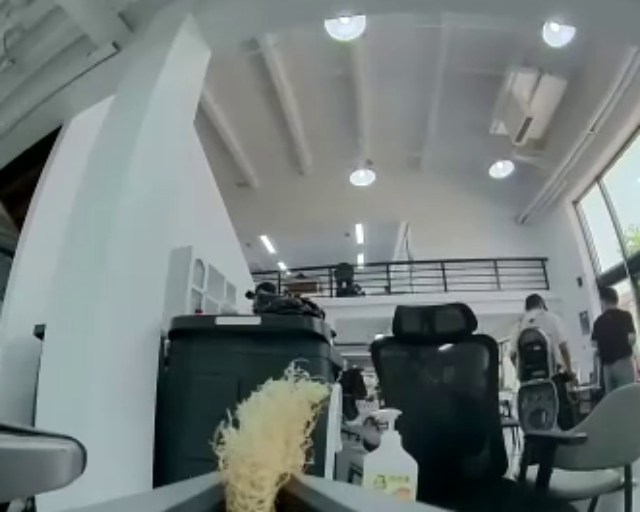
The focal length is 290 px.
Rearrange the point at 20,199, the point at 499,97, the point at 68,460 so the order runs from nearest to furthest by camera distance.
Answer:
1. the point at 68,460
2. the point at 20,199
3. the point at 499,97

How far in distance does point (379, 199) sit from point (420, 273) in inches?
71.41

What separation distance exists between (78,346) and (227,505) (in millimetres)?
681

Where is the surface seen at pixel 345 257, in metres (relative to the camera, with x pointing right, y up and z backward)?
(0.594, -0.037, -7.030)

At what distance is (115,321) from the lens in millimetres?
564

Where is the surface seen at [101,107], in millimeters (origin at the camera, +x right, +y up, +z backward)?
(-1398, 1098, -1622)

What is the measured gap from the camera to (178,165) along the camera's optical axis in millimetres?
934

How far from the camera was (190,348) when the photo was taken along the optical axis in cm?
77.8

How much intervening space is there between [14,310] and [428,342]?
188.2 cm

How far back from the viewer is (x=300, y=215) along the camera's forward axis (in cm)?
692.2

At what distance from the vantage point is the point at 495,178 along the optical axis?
20.199 feet

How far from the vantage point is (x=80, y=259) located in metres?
0.589

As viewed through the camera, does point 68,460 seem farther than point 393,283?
No

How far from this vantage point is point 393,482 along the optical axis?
1.315 ft

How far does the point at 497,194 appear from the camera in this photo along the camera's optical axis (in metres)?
6.418

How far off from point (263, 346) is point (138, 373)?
1.163 feet

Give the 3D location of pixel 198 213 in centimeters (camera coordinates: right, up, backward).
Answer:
(-118.0, 45.6, -277.0)

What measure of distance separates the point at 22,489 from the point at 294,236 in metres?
7.042

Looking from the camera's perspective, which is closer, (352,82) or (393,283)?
(352,82)

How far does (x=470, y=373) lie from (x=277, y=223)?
6.299 metres

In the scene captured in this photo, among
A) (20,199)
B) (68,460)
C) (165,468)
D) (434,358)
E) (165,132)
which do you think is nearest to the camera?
(68,460)

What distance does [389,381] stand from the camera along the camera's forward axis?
1.073 meters

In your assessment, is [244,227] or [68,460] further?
[244,227]
